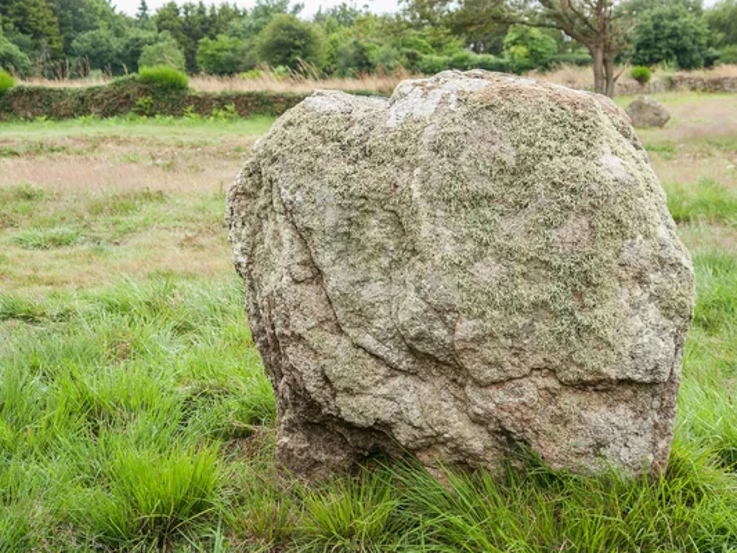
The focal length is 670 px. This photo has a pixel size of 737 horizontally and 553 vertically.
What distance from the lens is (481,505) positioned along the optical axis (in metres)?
2.24

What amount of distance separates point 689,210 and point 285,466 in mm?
6557

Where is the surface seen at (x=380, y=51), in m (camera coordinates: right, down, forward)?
(0.67, -11.92, 35.62)

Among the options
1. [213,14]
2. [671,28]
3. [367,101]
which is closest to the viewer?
[367,101]

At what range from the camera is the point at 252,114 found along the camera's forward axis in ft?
75.3

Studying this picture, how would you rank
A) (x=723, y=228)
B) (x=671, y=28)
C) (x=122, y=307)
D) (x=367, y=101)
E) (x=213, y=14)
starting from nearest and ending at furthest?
(x=367, y=101)
(x=122, y=307)
(x=723, y=228)
(x=671, y=28)
(x=213, y=14)

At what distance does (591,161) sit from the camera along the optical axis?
90.9 inches

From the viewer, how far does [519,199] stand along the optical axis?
7.65 feet

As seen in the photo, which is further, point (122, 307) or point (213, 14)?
point (213, 14)

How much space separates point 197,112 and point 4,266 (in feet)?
56.9

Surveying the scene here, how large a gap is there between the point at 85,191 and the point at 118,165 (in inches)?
107

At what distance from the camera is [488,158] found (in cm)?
236

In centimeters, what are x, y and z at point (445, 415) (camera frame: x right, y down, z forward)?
(27, 49, 237)

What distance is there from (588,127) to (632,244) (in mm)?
450

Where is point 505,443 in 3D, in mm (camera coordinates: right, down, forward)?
(488, 594, 2382)

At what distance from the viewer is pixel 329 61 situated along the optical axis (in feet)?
134

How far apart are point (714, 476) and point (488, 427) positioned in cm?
87

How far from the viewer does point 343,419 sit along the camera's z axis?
8.20 ft

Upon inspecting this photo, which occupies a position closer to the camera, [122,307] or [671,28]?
[122,307]

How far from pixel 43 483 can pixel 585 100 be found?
2504 millimetres

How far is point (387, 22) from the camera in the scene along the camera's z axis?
1806 centimetres

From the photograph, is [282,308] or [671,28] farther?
[671,28]

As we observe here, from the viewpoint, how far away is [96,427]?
3114 mm
